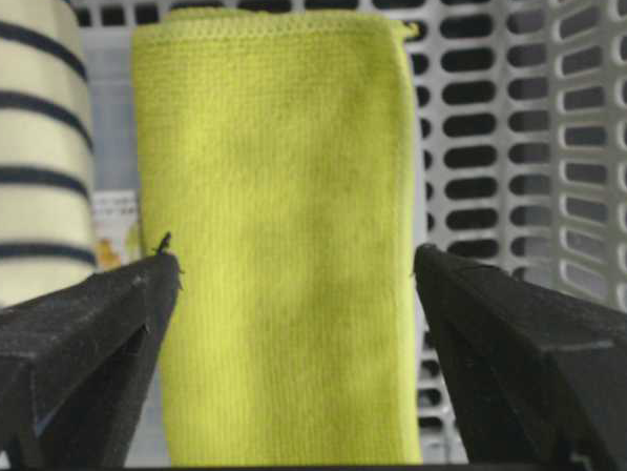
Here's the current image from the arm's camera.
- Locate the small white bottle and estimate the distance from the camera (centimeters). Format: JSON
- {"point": null, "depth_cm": null}
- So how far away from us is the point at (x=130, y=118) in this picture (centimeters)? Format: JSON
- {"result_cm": 22.1}
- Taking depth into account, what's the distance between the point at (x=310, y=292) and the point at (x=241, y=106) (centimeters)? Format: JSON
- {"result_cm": 6.2}
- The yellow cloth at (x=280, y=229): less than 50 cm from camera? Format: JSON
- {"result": true}
